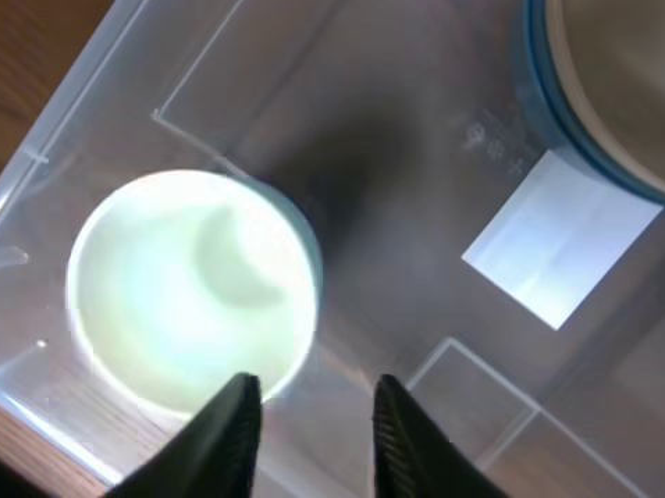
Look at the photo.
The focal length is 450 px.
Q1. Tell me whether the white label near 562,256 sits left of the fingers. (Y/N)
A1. N

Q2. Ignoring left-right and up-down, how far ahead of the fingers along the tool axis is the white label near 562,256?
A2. 0.159 m

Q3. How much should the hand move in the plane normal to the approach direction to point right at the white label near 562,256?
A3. right: 0.142 m and down: 0.041 m

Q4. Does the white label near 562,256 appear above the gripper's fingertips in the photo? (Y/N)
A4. Y

